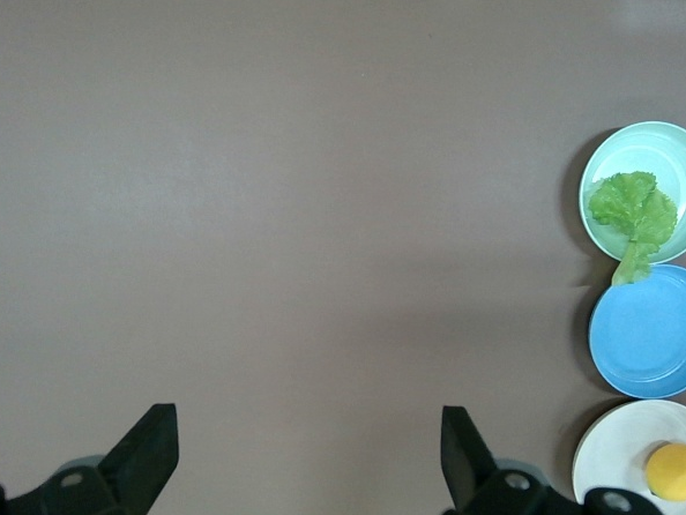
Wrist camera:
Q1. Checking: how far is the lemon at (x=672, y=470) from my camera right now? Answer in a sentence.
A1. The lemon at (x=672, y=470) sits about 64.1 cm away.

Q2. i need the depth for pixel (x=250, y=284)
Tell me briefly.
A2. Roughly 62.8 cm.

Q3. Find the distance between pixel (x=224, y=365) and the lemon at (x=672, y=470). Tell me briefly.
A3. 66.1 cm

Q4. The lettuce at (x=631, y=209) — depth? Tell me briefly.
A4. Approximately 63.0 cm.

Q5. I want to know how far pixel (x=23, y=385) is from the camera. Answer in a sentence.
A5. The camera is 62.3 cm from pixel (x=23, y=385).

